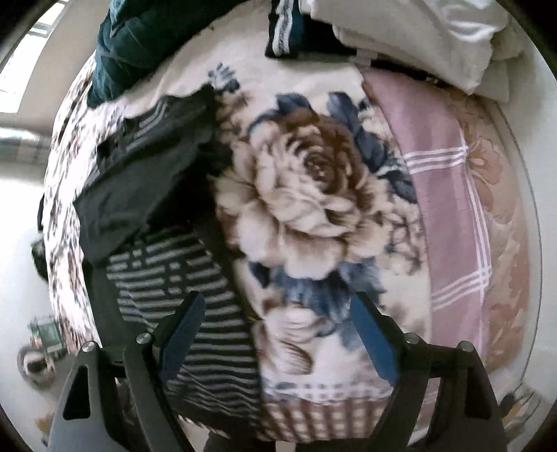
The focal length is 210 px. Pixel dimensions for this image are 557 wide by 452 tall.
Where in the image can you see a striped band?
[284,27]

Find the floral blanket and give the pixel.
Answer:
[306,194]

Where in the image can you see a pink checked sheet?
(449,208)

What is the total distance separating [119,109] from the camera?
0.41 metres

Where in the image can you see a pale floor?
[21,222]

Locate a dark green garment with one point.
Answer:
[139,45]

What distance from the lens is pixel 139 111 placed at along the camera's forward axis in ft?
1.19
